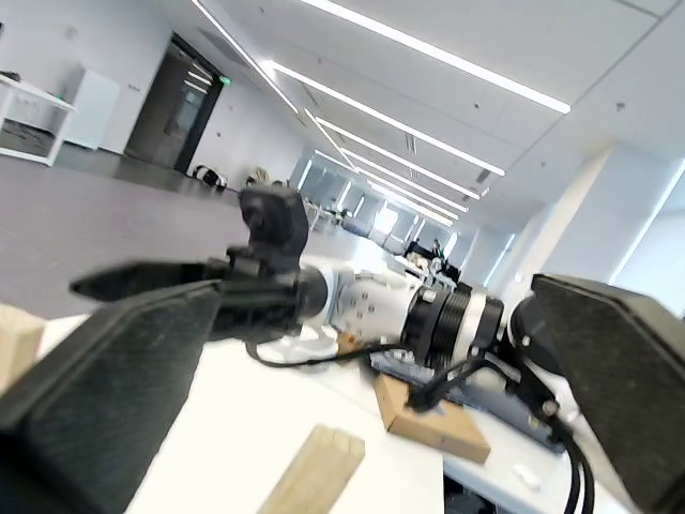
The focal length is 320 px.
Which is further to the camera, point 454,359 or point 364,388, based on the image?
point 364,388

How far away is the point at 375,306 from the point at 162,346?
20.0 centimetres

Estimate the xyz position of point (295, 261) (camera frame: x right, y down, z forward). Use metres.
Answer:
(-0.046, -0.008, 0.224)

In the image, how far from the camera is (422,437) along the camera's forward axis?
2.243ft

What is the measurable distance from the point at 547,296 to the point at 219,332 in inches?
6.36

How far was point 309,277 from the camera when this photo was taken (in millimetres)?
236

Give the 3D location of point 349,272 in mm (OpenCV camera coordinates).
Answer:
(-11, -1, 269)

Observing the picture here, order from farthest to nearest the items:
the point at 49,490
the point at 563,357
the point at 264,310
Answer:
the point at 264,310, the point at 563,357, the point at 49,490

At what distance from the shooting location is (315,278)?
241 millimetres

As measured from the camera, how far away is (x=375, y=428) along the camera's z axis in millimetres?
662

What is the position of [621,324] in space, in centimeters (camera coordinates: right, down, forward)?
(5.0, 1.0, 6.3)

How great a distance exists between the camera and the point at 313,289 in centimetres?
23.6

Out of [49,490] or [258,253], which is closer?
[49,490]

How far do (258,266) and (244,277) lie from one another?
0.012 meters

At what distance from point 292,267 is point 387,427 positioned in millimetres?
559

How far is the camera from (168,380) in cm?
7.1

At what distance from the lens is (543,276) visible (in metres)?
0.091

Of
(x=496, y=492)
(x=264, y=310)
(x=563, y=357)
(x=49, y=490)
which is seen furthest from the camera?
(x=496, y=492)

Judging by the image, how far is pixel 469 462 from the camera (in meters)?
0.710

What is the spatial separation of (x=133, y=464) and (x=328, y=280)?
0.641 feet

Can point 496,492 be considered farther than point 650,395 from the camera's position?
Yes

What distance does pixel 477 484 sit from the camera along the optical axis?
2.242ft

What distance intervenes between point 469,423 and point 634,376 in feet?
2.724
